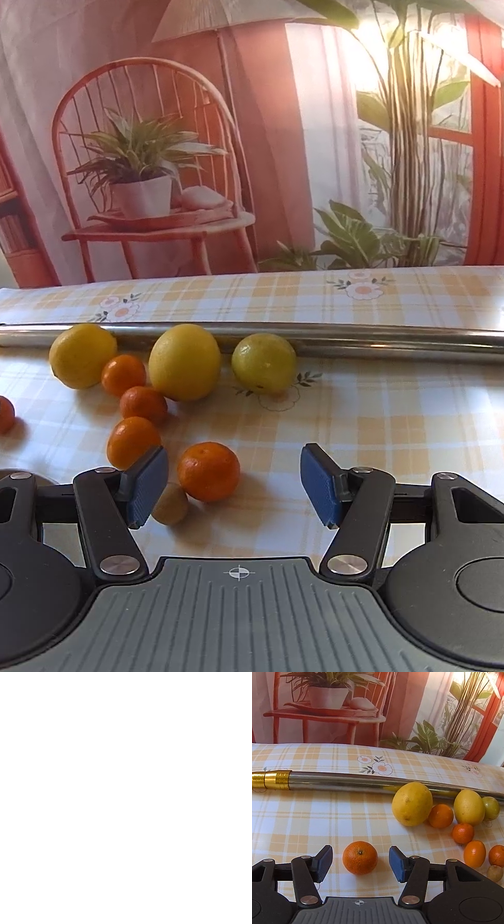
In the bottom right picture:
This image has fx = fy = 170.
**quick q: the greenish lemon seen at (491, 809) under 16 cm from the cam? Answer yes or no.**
no

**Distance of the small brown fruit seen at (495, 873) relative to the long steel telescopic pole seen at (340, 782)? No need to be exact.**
27 cm

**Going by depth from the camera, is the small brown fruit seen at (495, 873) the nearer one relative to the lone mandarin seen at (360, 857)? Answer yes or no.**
no

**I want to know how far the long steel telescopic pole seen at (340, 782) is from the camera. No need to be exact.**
24 cm

